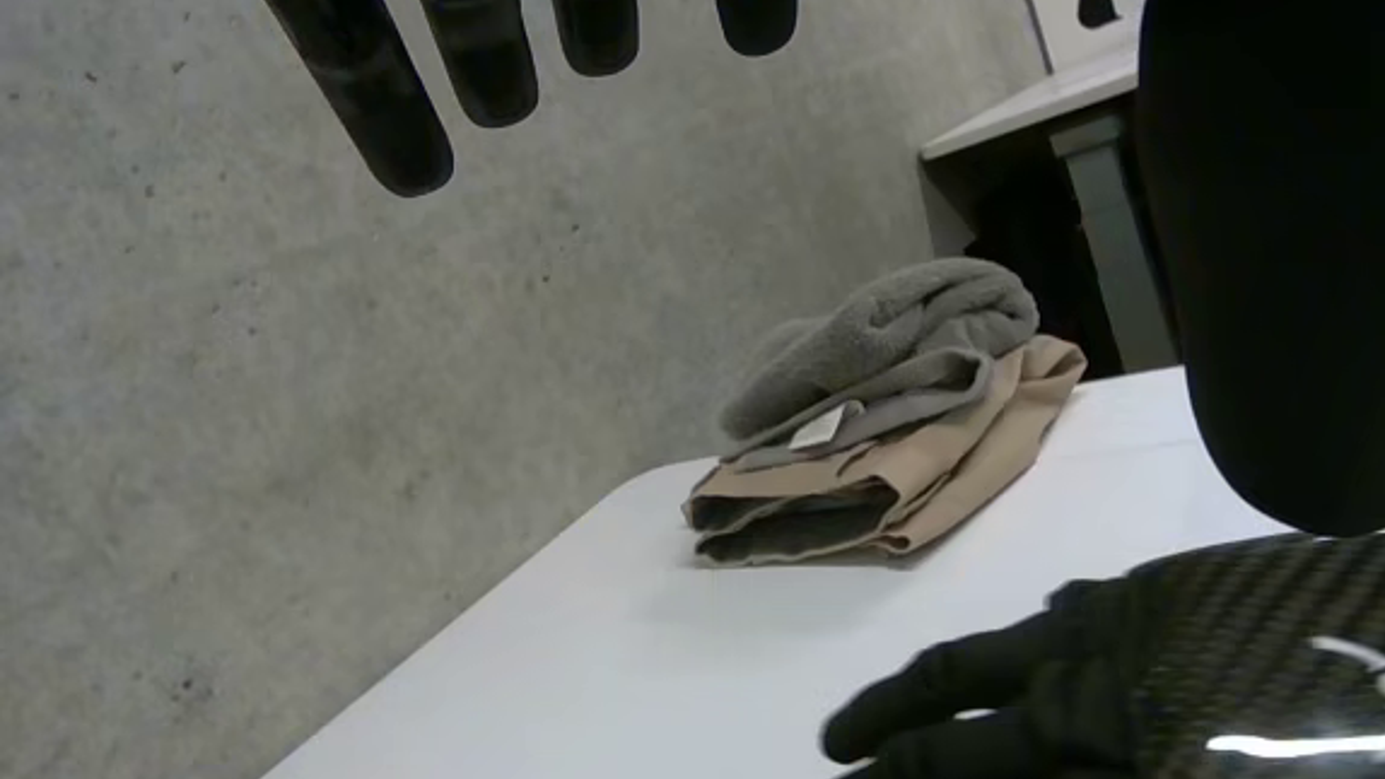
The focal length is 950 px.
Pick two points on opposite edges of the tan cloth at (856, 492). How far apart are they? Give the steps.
True size ~ 26.0 cm
Edges: (700, 557), (1059, 410)
Apparent size = sqrt((1059 - 700)**2 + (557 - 410)**2) = 388 px
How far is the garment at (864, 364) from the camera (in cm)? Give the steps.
True size ~ 22.1 cm
Edges: (721, 422), (1030, 298)
Apparent size = sqrt((1030 - 721)**2 + (422 - 298)**2) = 333 px
Depth = focal length * true size / apparent size = 950 * 22.1 / 333 = 63.0 cm
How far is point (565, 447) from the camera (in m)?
0.882
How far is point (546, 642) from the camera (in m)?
0.627
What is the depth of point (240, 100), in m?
0.677
